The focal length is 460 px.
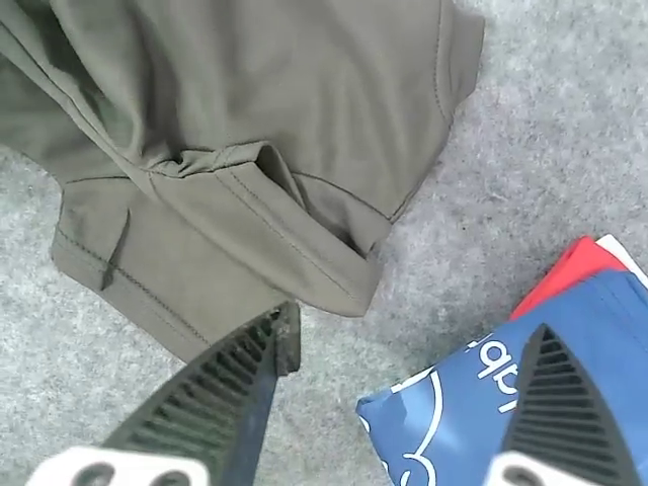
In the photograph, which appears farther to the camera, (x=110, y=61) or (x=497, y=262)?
(x=497, y=262)

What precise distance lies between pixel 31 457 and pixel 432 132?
0.29 meters

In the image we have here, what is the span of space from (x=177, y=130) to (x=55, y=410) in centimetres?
17.3

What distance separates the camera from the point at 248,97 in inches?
9.02

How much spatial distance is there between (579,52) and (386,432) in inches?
8.78

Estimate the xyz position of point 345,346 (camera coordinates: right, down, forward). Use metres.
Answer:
(0.007, 0.061, 0.267)

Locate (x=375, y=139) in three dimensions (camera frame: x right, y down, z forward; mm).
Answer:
(22, -55, 241)

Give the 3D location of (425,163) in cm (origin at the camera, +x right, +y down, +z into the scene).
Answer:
(5.0, -4.3, 24.7)

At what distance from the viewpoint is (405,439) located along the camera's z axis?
0.765 ft

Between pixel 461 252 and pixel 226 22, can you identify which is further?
pixel 461 252

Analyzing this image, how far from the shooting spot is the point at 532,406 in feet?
0.30

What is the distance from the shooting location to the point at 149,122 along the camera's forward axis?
0.23m

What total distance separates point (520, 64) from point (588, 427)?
0.21 meters

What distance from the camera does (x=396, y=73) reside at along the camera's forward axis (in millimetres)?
234

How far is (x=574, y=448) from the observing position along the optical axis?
0.08 metres

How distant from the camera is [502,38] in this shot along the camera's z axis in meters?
0.24

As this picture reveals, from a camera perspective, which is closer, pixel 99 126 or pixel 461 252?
pixel 99 126

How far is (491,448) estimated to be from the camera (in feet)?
0.76

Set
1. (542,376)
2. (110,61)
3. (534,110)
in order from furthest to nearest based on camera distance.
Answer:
1. (534,110)
2. (110,61)
3. (542,376)

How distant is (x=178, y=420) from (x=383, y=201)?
182 millimetres

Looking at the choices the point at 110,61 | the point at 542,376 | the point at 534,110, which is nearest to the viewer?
the point at 542,376

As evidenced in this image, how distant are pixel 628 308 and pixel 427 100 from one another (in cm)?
14.6

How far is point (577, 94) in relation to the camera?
246 mm
